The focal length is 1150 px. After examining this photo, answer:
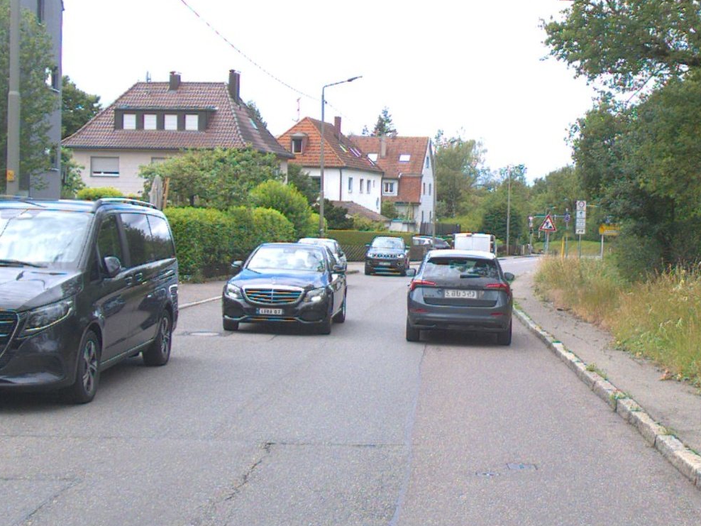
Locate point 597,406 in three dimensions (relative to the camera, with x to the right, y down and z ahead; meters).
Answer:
(2.52, 1.40, 11.55)

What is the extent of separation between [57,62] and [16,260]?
98.6 ft

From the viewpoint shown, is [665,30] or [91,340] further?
[665,30]

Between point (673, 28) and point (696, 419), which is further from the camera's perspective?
point (673, 28)

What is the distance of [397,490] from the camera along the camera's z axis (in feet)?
23.9

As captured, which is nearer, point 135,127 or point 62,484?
point 62,484

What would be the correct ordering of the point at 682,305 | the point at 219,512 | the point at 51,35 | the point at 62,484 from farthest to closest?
the point at 51,35
the point at 682,305
the point at 62,484
the point at 219,512

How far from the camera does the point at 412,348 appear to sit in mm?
17343

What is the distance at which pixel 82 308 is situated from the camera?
10.8 metres

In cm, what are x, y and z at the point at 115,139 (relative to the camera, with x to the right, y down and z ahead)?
(-1504, -758, 7565)

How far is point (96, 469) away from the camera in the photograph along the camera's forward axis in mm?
7969

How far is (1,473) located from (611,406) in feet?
20.0

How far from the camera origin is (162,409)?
10.7 m

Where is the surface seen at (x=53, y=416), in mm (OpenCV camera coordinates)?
(-2556, 1264, 10291)

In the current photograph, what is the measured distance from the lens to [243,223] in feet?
125

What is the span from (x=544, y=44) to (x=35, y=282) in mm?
21777

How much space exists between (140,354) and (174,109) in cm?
6313

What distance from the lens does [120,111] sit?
250 ft

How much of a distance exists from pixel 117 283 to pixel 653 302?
7597 mm

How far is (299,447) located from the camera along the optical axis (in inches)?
349

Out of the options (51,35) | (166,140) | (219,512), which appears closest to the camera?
(219,512)

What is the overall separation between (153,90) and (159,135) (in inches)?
192

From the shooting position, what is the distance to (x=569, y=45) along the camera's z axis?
3082cm
